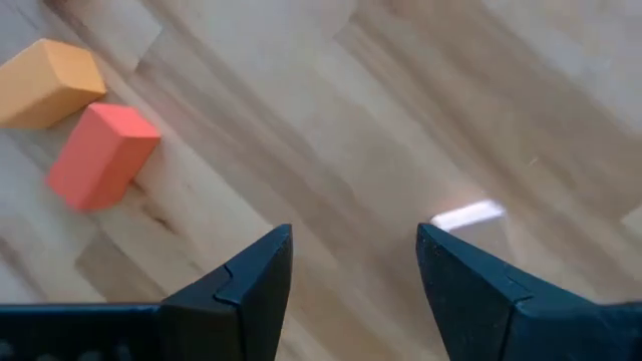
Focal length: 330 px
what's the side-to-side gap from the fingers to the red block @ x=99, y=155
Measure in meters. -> 0.139 meters left
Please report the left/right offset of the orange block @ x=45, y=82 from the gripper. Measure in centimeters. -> 17.3 centimeters left
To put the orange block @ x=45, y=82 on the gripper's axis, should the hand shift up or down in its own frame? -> up
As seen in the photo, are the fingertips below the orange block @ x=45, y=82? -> yes
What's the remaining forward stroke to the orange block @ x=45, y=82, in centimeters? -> about 9.7 centimeters
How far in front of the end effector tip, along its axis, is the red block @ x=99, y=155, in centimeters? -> about 7.9 centimeters
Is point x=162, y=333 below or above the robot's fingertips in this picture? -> below
